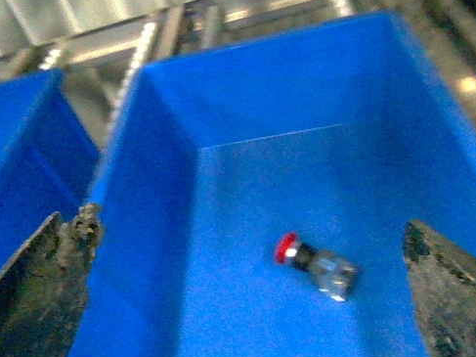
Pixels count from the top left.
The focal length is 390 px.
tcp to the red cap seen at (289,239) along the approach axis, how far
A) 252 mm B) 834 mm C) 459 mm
A

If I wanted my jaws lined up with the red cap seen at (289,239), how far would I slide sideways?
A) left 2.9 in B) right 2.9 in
B

